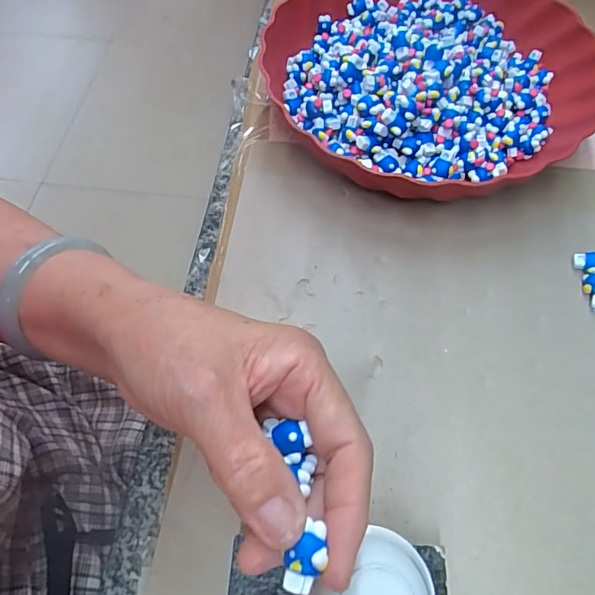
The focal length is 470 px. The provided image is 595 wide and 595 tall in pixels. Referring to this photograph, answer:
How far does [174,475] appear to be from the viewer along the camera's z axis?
26.2 centimetres

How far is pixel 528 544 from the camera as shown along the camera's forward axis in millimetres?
234

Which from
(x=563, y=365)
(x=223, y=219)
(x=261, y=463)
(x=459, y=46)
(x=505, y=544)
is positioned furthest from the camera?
(x=459, y=46)

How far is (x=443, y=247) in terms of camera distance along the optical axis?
1.042ft

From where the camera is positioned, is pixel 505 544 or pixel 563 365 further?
pixel 563 365

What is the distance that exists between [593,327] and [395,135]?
0.583 ft

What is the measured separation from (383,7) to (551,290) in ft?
0.92

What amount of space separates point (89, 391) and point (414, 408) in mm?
239

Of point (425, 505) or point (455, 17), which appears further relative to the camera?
point (455, 17)

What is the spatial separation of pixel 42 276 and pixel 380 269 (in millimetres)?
192

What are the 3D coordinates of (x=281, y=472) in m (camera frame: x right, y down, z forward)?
(-0.005, 0.057, 0.156)

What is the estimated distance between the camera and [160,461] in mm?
266

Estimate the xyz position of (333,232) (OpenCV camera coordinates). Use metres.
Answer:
(0.025, -0.045, 0.323)

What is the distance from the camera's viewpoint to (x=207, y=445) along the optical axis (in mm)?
158

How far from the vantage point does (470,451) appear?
0.26 m

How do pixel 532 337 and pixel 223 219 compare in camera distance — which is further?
pixel 223 219

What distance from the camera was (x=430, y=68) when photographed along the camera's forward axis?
333 mm

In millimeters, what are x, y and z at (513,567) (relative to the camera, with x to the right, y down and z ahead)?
(105, 131, 229)

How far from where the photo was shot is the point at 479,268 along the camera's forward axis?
0.31 m

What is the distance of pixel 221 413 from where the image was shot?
160 millimetres

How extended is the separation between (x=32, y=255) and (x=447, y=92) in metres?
0.28

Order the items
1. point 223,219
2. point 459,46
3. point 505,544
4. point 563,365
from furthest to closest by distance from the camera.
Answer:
point 459,46 > point 223,219 > point 563,365 > point 505,544

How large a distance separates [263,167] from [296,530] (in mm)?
268
